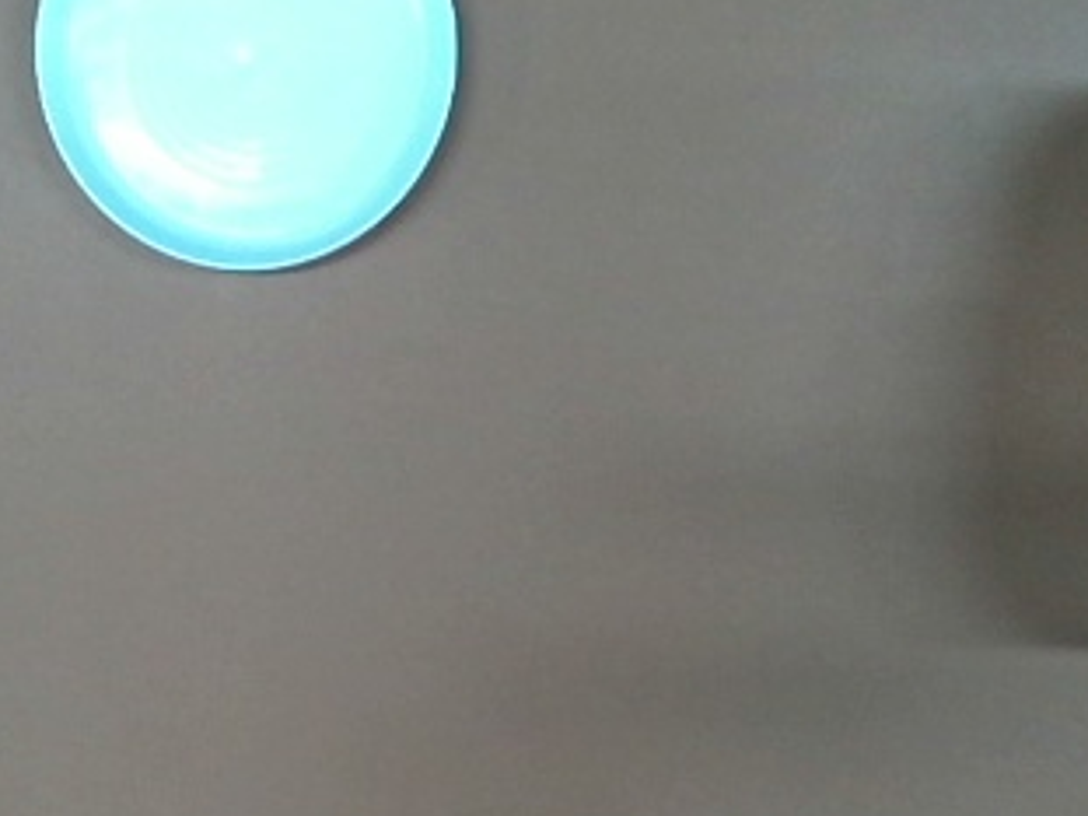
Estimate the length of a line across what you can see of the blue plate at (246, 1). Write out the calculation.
Physical size ≈ 18.4 cm
Opposite edges: (36, 49), (456, 49)
Apparent size = 456 - 36 = 420 px
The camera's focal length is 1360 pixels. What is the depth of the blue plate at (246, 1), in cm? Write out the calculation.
Distance = focal length * physical size / apparent size = 1360 * 18.4 / 420 = 59.6 cm
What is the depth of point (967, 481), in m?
0.629
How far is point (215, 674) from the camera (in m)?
0.659
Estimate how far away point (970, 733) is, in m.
0.651
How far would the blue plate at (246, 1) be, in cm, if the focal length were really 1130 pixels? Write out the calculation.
Distance = focal length * physical size / apparent size = 1130 * 18.4 / 420 = 49.5 cm
